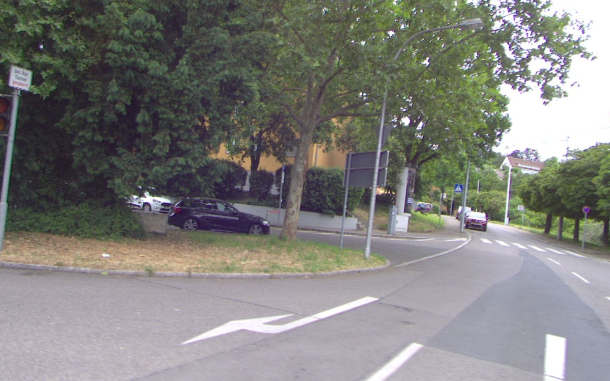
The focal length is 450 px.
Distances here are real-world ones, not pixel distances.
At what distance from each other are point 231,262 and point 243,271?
910 millimetres

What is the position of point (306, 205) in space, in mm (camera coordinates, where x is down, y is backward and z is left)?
(921, -28381, -38)

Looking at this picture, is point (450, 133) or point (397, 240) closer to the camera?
point (450, 133)

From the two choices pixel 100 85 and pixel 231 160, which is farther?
pixel 231 160

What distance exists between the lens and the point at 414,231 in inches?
1236

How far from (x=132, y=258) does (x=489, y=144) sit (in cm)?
3004

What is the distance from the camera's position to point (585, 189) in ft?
108

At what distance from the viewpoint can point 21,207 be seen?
10.9 m

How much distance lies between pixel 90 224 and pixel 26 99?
3269mm

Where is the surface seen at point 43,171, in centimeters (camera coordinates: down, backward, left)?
(-48, -1163, 703)

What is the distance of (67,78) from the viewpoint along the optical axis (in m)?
9.49

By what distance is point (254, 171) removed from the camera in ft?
99.6

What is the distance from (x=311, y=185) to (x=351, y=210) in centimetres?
320

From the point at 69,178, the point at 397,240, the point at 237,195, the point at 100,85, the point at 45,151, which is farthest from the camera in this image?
the point at 237,195

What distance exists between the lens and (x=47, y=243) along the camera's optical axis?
394 inches

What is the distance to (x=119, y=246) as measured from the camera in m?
10.6

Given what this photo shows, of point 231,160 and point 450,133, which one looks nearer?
point 450,133

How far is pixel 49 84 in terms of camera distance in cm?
901

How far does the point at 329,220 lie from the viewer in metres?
28.9

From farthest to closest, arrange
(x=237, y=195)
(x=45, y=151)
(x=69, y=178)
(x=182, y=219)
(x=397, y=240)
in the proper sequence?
(x=237, y=195) → (x=397, y=240) → (x=182, y=219) → (x=69, y=178) → (x=45, y=151)

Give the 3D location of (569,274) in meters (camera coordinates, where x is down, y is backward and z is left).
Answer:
(2.91, -16.79, -9.32)

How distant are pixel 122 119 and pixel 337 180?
61.5 ft

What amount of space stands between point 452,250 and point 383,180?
26.5 feet
